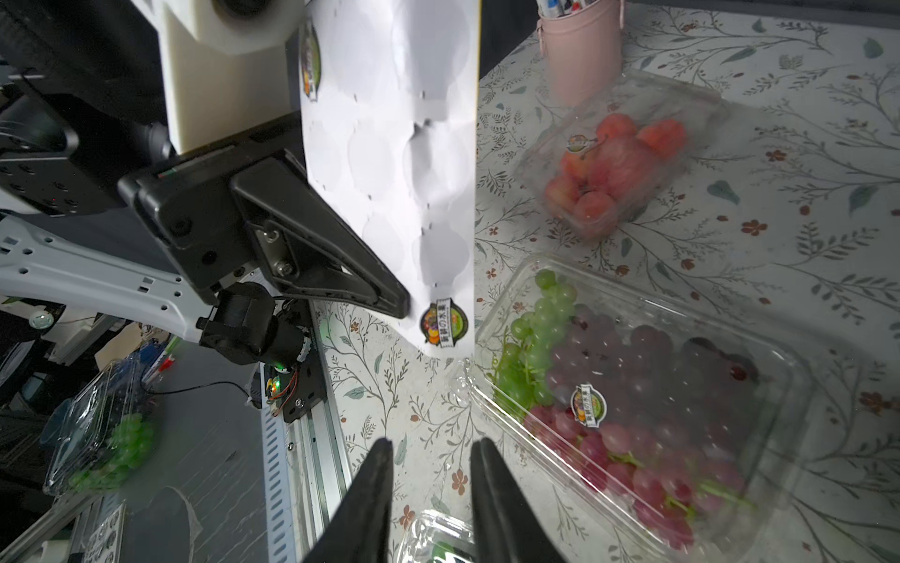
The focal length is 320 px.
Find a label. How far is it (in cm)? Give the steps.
Location: (588, 403)
Opposite edges: (577, 421), (597, 392)
Span in the image = √((597 − 577)² + (421 − 392)²) = 35 px
Actual span ≈ 2.2 cm
Depth = focal length × actual span / span in the image = 320 × 2.2 / 35 = 20.1 cm
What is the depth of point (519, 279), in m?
0.373
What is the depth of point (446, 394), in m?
0.352
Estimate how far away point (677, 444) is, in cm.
20.5
